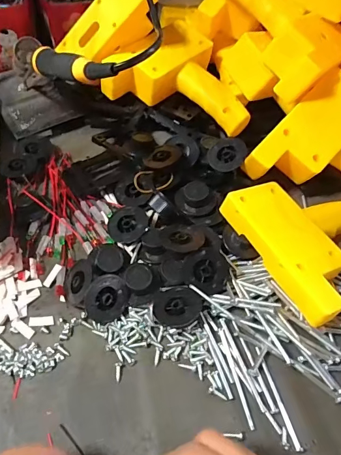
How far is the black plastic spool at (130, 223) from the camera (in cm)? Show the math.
Opposite edges: (107, 225), (149, 225)
Physical size ≈ 4.0 cm
Apparent size = 149 − 107 = 42 px
Focal length ≈ 370 px
Depth = focal length × physical size / apparent size = 370 × 4.0 / 42 = 35.2 cm
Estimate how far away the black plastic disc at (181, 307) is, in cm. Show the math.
Opposite edges: (152, 306), (203, 306)
Physical size ≈ 4.1 cm
Apparent size = 203 − 152 = 51 px
Depth = focal length × physical size / apparent size = 370 × 4.1 / 51 = 29.7 cm
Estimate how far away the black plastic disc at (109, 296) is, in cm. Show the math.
Opposite edges: (105, 274), (105, 323)
Physical size ≈ 4.0 cm
Apparent size = 323 − 274 = 49 px
Depth = focal length × physical size / apparent size = 370 × 4.0 / 49 = 30.2 cm
